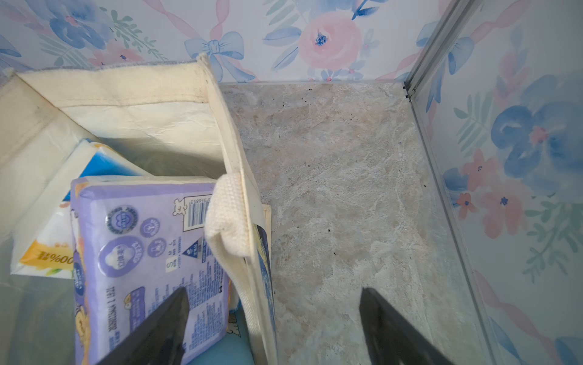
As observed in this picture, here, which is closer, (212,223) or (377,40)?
(212,223)

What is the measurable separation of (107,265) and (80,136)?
0.124 m

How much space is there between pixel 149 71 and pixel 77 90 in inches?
2.41

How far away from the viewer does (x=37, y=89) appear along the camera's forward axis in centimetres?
15.0

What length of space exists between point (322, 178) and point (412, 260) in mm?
209

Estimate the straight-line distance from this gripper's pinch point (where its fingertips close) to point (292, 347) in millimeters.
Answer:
284

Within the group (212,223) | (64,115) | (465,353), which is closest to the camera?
(212,223)

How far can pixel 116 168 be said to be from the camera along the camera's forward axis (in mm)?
174

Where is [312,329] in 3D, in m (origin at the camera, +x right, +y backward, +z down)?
(0.053, -0.320, 0.214)

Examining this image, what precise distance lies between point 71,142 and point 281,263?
1.009ft

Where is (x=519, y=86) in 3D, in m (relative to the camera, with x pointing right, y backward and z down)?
(0.358, -0.302, -0.133)

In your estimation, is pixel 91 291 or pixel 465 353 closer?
pixel 91 291

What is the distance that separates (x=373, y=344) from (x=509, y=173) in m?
0.407

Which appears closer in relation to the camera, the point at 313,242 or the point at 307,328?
the point at 307,328

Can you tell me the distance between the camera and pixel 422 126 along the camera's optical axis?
508 mm

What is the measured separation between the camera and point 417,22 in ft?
1.434

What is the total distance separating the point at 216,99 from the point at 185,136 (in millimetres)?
79

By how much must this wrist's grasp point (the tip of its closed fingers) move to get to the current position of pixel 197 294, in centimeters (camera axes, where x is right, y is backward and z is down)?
(-5.8, -4.8, 2.2)

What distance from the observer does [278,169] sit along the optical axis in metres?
0.439

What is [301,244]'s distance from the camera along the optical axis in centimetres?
37.2

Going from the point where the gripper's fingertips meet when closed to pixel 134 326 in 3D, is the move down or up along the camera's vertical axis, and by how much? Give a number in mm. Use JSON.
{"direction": "down", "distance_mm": 32}

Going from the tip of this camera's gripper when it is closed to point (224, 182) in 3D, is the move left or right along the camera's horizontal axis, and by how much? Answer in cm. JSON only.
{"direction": "left", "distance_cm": 2.9}

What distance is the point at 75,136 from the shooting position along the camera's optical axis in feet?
0.569

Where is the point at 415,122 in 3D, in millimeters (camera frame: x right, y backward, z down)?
(322, -480, -132)

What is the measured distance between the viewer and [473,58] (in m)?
0.379

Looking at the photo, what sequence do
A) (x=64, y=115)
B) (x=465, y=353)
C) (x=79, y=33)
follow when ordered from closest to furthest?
(x=64, y=115) < (x=465, y=353) < (x=79, y=33)

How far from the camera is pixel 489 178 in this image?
35.5 centimetres
